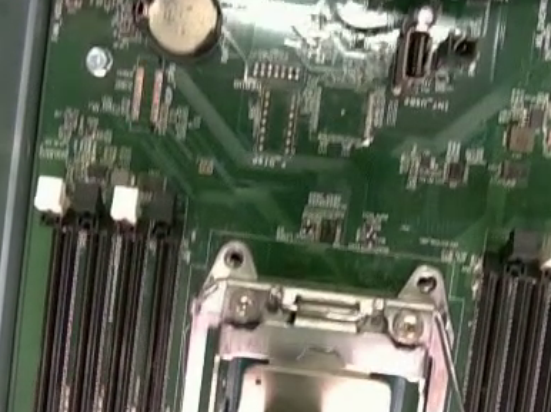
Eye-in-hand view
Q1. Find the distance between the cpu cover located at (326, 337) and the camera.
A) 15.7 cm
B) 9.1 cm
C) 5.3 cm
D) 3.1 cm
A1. A

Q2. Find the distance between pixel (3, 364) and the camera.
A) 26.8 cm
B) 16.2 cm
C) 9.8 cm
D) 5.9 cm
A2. B

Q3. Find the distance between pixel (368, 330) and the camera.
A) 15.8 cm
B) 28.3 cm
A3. A

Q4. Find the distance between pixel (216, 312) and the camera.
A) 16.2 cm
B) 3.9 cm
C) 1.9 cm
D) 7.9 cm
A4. A

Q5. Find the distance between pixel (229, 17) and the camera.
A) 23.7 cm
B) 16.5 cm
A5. B

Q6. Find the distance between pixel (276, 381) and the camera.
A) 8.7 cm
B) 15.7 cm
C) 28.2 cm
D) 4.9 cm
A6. B

